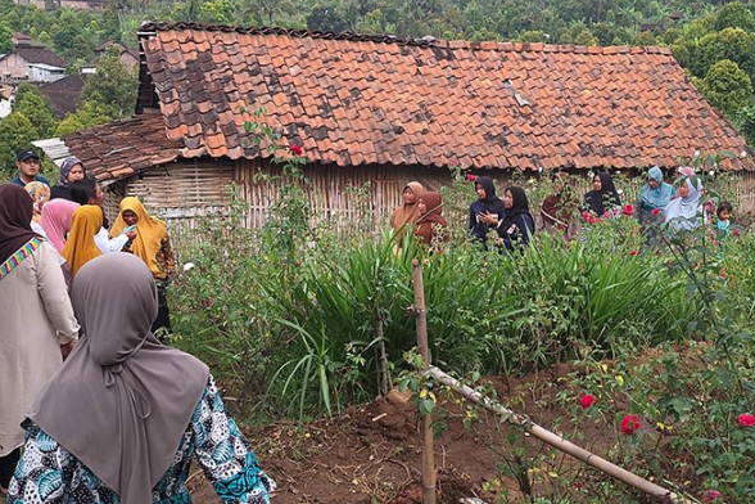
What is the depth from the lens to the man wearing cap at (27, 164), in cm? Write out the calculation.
Opposite edges: (25, 149), (25, 185)
Actual size across the view ≈ 28.1 cm
Size in pixels = 185 - 149 = 36 px
Focal length ≈ 880 px
Distance = focal length × actual size / size in pixels = 880 × 28.1 / 36 = 686.9 cm
